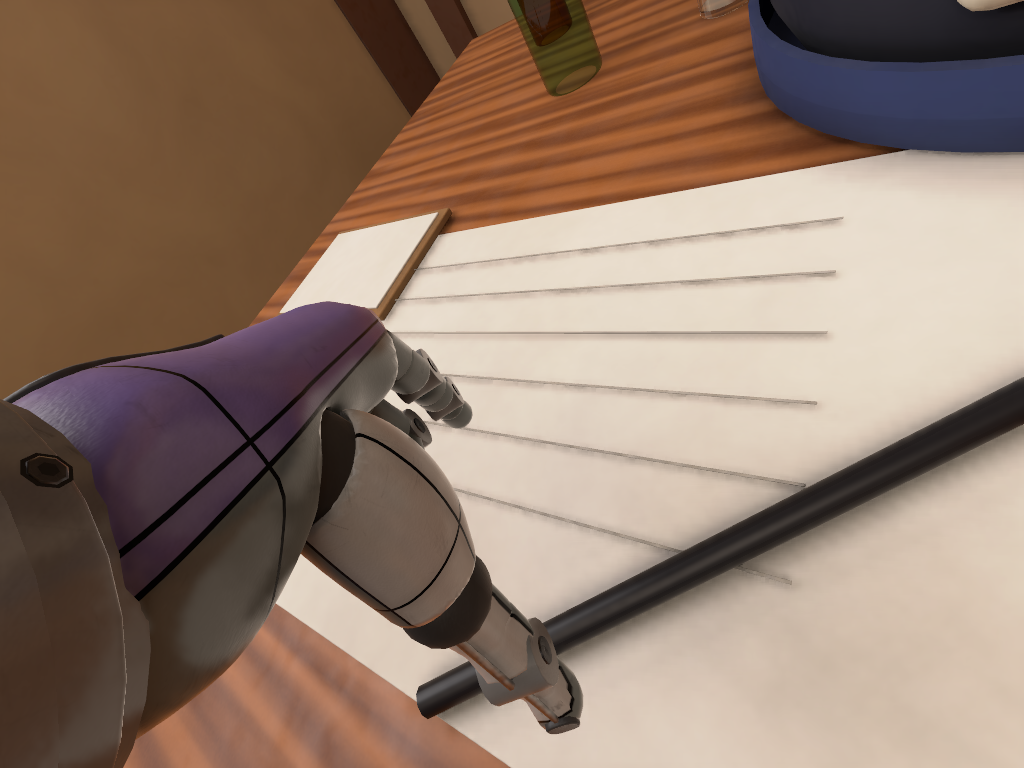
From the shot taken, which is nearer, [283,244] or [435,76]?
[283,244]

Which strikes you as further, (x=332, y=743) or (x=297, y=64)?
(x=297, y=64)

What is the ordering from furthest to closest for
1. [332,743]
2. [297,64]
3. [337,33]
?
[337,33], [297,64], [332,743]

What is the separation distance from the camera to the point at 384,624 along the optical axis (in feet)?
0.958

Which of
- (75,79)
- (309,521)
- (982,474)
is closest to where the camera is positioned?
(309,521)

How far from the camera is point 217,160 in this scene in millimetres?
1457

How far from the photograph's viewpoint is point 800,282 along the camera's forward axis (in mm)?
286

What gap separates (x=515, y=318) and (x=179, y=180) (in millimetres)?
1480

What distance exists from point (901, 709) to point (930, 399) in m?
0.130

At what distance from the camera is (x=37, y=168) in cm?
115.2

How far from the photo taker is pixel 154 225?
1.343 metres

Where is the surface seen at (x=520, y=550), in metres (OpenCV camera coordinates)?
(0.005, 0.096, 0.275)

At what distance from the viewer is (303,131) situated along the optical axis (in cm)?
166.2

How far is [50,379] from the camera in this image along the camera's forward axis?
0.063 metres

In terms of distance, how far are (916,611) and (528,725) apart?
168 millimetres

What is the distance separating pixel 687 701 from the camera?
19.8cm

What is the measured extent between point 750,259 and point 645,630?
237 millimetres

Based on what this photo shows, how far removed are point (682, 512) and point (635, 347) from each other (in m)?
0.118

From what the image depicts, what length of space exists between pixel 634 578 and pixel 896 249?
0.769 ft

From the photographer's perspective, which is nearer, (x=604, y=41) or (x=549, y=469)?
(x=549, y=469)

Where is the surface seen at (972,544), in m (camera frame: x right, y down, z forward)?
(0.177, 0.062, 0.183)

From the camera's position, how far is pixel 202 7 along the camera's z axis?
140.0 cm

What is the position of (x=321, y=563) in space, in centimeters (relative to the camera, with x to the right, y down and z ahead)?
(-3.5, 3.3, 8.8)
